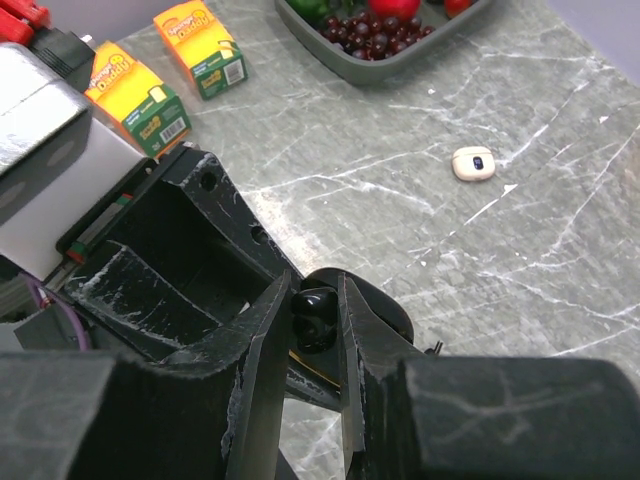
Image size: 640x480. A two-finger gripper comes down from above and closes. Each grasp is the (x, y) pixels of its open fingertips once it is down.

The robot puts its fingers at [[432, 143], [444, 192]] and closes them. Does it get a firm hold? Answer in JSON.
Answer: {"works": false, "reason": "misses"}

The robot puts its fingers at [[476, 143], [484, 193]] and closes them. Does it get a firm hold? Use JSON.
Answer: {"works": true}

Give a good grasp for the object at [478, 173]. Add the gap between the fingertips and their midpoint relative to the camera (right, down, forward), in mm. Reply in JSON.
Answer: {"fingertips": [[443, 166], [496, 168]], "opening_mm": 71, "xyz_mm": [190, -93, 520]}

